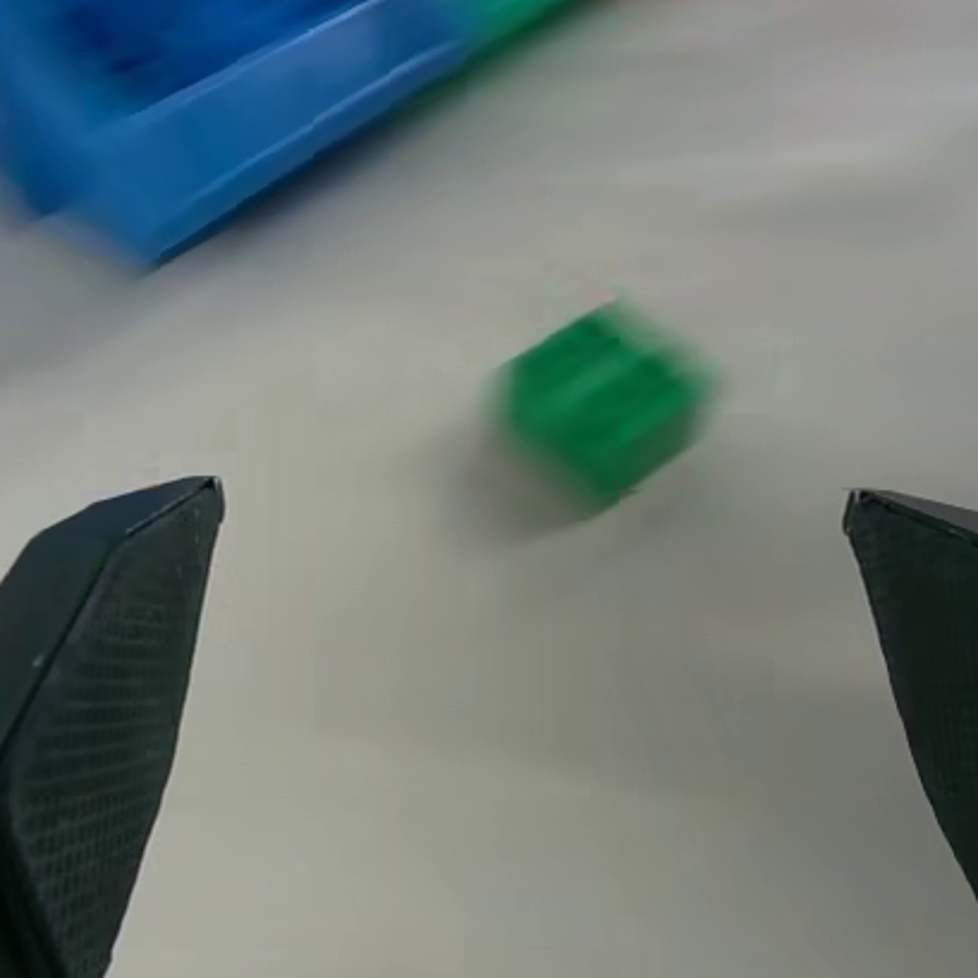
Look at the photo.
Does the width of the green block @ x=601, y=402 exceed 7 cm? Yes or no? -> No.
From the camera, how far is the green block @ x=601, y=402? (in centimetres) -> 19.5 cm.
